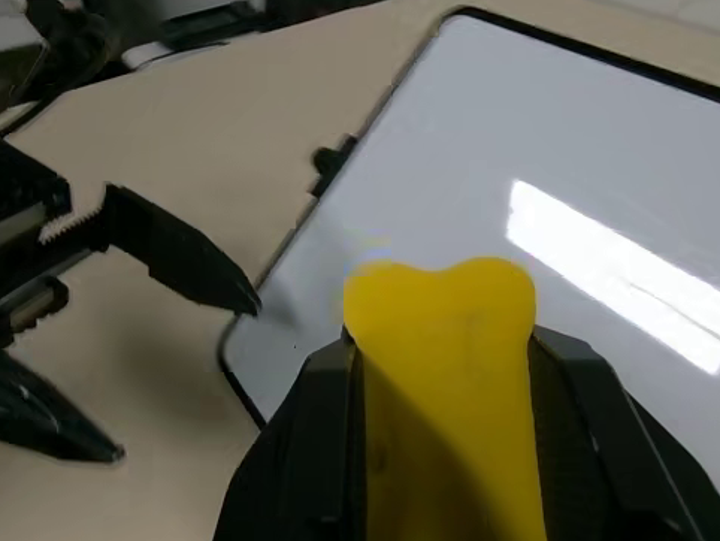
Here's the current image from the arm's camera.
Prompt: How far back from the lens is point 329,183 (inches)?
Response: 10.5 in

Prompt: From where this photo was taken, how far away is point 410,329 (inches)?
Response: 3.8 in

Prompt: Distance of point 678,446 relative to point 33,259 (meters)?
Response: 0.200 m

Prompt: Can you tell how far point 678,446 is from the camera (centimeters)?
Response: 6.7 cm

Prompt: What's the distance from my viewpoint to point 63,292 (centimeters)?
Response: 21.4 cm

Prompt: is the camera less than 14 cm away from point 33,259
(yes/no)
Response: no

